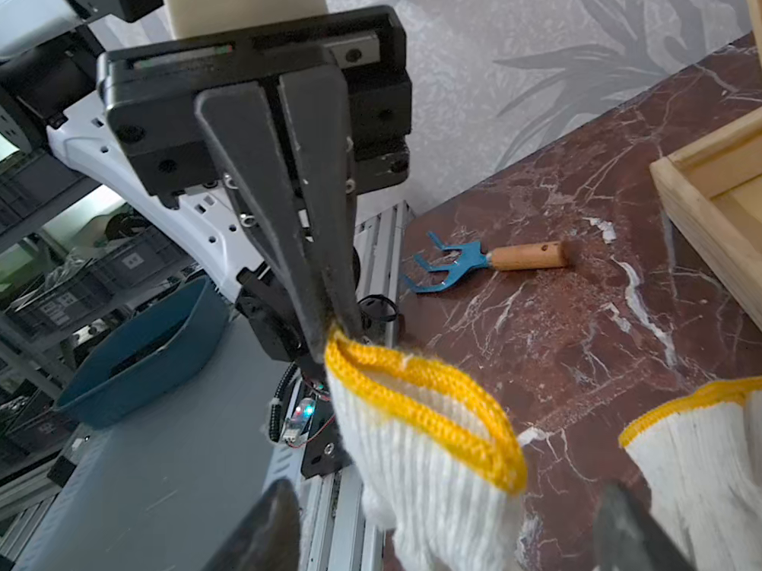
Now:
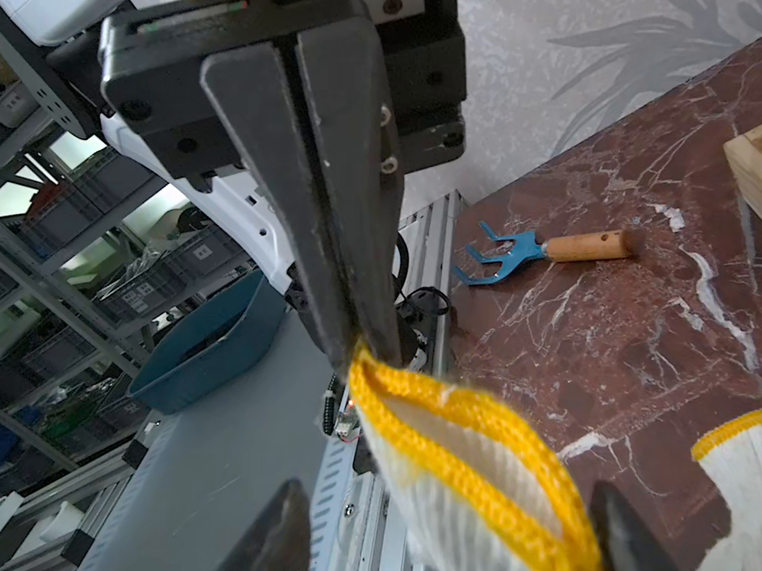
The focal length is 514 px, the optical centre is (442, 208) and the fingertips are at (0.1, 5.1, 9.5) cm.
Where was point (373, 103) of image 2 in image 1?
[341, 134]
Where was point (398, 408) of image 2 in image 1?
[368, 373]
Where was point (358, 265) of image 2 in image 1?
[332, 264]
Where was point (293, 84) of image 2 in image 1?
[277, 117]
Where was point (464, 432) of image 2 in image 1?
[419, 390]
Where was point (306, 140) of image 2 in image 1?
[288, 163]
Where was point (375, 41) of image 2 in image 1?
[342, 84]
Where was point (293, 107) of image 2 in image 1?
[276, 136]
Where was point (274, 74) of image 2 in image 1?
[261, 108]
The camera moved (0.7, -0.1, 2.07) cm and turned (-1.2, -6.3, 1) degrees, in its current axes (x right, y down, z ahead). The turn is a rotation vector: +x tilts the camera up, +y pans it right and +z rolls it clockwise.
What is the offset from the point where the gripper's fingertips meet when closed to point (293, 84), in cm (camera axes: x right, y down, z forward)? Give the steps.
Same point in image 1: (277, 117)
Lens distortion: small
Without the rotation = (277, 117) rotated by (1.2, 6.3, -1) degrees = (335, 111)
Shift in x = 335 − 293 = 42 px
Pixels from centre = 335 − 442 = -107 px
Depth = (focal length × move right − pixels from centre × move ahead) ÷ shift = (514 × 0.7 − (-107) × 2.07) ÷ 42 = (359.8 − (-221.49)) ÷ 42 = 581.29 ÷ 42 = 13.8 cm
Right of the camera ≈ -4.0 cm
Down from the camera ≈ -3.1 cm
From the fingertips = (right, down, depth) − fingertips = (-4.0, -3.1, 13.8) − (0.1, 5.1, 9.5) = (-4.1, -8.2, 4.3) cm
Between the fingers? no
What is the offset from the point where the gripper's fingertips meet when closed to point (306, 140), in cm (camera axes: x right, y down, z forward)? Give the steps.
Same point in image 1: (288, 163)
Lens distortion: small
Without the rotation = (288, 163) rotated by (1.2, 6.3, -1) degrees = (347, 156)
Shift in x = 347 − 306 = 41 px
Pixels from centre = 347 − 442 = -95 px
Depth = (focal length × move right − pixels from centre × move ahead) ÷ shift = (514 × 0.7 − (-95) × 2.07) ÷ 41 = (359.8 − (-196.65)) ÷ 41 = 556.45 ÷ 41 = 13.6 cm
Right of the camera = (x − centre x) × depth ÷ focal length = (306 − 442) × 13.6 ÷ 514 = -3.6 cm
Down from the camera = (y − centre y) × depth ÷ focal length = (140 − 208) × 13.6 ÷ 514 = -1.8 cm
From the fingertips = (right, down, depth) − fingertips = (-3.6, -1.8, 13.6) − (0.1, 5.1, 9.5) = (-3.7, -6.9, 4.1) cm
Between the fingers? no
